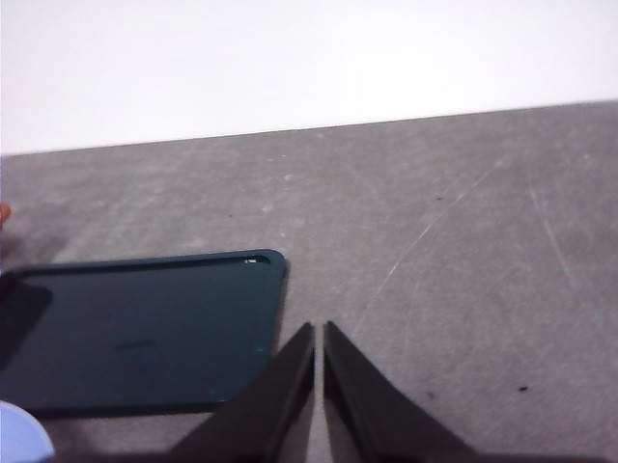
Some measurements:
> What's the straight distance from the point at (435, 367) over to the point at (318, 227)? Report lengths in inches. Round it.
About 8 in.
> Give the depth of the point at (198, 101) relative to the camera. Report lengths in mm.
About 724 mm.
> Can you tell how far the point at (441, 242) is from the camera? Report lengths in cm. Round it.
About 40 cm.
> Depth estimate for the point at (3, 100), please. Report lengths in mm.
About 731 mm.
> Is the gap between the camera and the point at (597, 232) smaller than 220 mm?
Nope.
